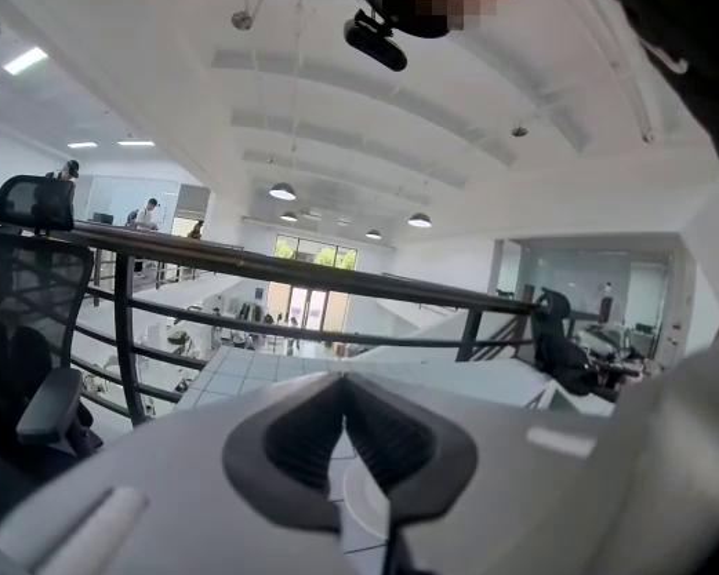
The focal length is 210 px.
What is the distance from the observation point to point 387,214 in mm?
6268

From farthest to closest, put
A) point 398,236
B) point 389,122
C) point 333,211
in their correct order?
point 398,236 > point 333,211 > point 389,122

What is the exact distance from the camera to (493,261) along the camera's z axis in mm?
4154

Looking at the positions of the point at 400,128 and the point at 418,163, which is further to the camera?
the point at 418,163

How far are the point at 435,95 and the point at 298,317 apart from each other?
20.759 ft

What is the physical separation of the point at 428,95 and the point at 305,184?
402.3 cm

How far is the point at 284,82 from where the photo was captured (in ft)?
7.154

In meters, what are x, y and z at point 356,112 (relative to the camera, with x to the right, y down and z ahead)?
(0.019, -3.023, 2.891)

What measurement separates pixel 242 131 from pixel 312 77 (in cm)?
224.4

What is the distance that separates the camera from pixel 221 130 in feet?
9.194

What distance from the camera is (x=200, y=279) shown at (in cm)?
400.1

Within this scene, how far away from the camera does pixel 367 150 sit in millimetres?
3851

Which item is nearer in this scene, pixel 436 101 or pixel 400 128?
pixel 436 101

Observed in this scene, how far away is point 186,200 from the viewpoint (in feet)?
11.989

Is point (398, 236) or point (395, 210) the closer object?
point (395, 210)

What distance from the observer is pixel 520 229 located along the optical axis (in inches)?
135.12

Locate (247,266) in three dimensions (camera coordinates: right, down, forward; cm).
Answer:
(-32.7, -5.8, 55.4)

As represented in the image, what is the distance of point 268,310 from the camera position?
594.7 cm

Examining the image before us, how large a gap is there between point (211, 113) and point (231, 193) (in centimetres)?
215.3

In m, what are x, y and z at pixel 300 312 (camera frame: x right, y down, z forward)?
(-1.846, 0.799, 6.326)

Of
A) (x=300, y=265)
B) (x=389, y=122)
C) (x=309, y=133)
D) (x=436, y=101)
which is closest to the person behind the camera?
(x=300, y=265)

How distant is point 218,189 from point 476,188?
590.8cm

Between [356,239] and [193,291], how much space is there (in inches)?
188.50
